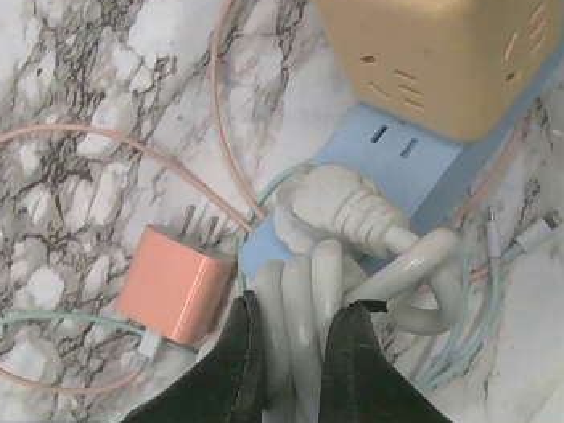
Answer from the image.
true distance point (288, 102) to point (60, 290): 6.0in
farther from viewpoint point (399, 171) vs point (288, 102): point (288, 102)
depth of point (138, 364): 12.7in
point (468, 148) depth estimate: 8.0in
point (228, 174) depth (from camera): 12.1in
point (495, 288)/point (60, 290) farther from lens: point (60, 290)
